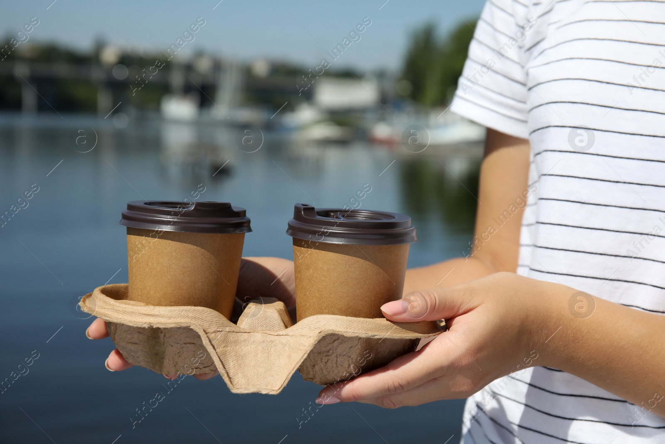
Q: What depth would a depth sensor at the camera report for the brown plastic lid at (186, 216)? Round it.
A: The distance between the lens and the brown plastic lid at (186, 216) is 23 in.
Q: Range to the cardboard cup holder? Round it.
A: The estimated depth of the cardboard cup holder from the camera is 23 in.
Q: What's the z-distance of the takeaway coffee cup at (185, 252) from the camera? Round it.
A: The takeaway coffee cup at (185, 252) has a depth from the camera of 23 in.
